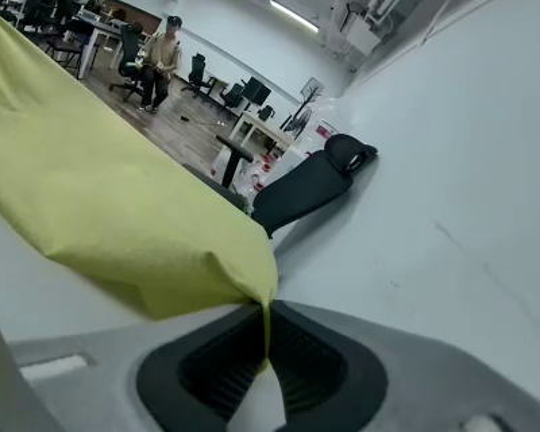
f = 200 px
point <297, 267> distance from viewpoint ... 0.8 m
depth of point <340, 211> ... 0.8 m
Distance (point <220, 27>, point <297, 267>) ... 6.6 m
